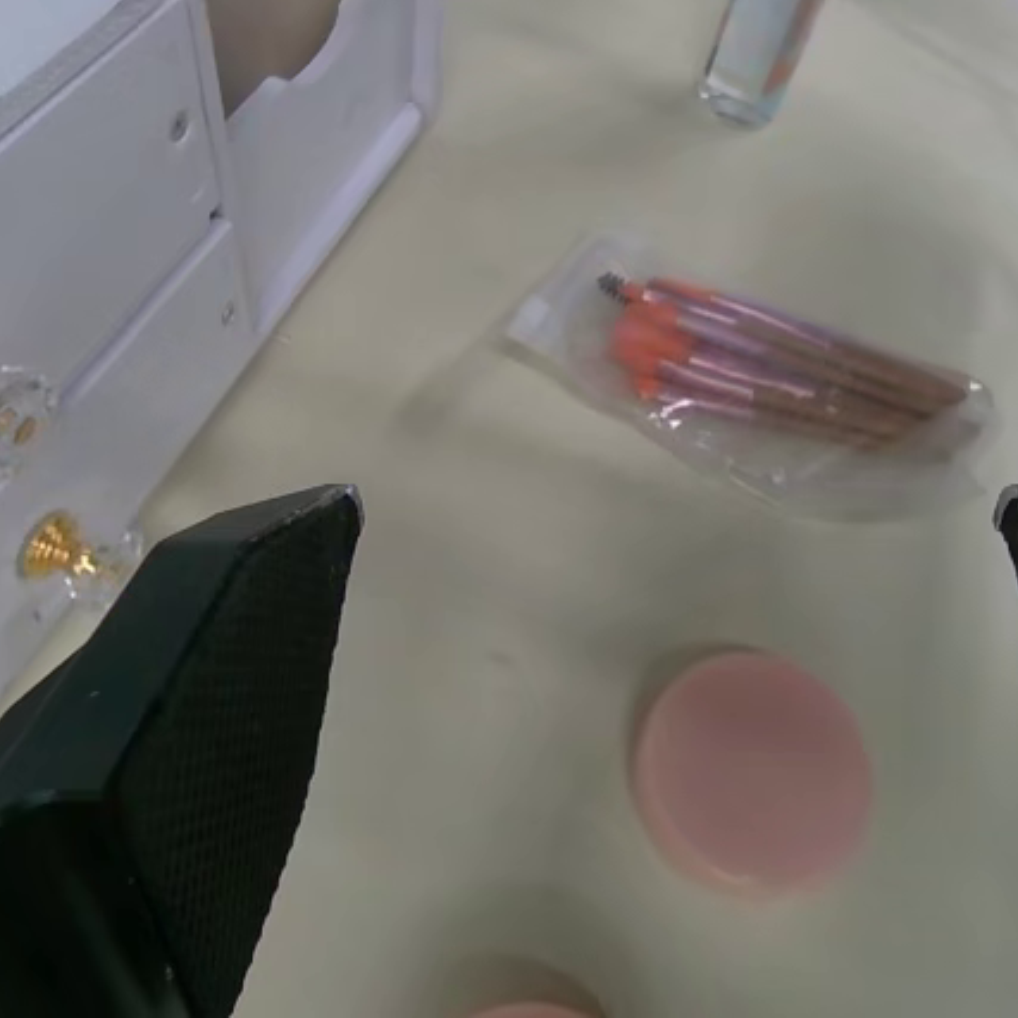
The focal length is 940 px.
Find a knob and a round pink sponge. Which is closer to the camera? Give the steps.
Knob: at (1, 411), depth ≈ 15.2 cm
Round pink sponge: at (752, 773), depth ≈ 21.6 cm
Compare the depths: 15.2 < 21.6
Answer: knob
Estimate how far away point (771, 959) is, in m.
0.201
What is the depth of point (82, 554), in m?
0.191
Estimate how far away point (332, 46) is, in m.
0.247
